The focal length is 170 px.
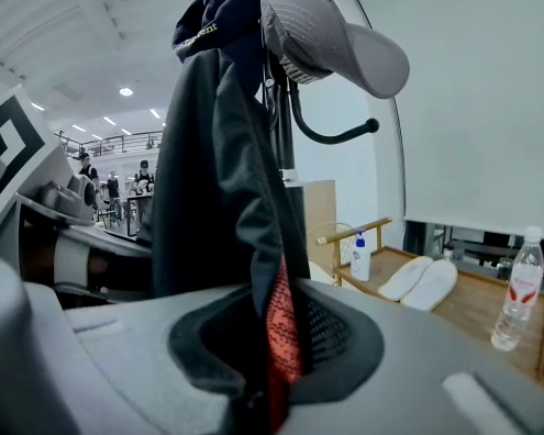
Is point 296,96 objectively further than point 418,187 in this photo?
No

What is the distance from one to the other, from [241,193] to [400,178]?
959 mm

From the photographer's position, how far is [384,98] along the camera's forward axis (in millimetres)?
105

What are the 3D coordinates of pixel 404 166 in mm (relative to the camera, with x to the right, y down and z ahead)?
(713, -256, 712)

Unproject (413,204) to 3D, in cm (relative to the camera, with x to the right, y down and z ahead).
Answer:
(74.3, -4.6, 70.9)

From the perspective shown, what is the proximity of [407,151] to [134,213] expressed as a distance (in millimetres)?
4180

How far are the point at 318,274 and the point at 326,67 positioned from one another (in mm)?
990

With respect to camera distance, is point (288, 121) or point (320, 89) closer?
point (288, 121)

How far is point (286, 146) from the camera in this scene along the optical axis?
18.9cm

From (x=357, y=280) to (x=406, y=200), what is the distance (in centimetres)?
58.2

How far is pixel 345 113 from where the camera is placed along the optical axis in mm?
793

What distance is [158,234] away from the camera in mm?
99

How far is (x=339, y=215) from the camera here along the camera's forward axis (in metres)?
1.02

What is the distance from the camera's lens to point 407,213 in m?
0.75

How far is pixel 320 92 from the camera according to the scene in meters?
0.97

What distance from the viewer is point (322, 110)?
1000 millimetres

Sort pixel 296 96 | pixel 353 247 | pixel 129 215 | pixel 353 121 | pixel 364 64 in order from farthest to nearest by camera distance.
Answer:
pixel 129 215 > pixel 353 121 > pixel 353 247 > pixel 296 96 > pixel 364 64

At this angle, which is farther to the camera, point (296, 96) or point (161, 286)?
point (296, 96)

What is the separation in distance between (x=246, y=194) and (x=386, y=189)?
2.793 ft

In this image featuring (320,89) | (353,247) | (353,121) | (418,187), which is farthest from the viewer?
(320,89)

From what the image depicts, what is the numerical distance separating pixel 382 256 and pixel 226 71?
0.76 meters

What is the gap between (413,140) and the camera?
62.6 cm

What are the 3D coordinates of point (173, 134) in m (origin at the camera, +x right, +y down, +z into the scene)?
(-0.066, -0.053, 0.093)
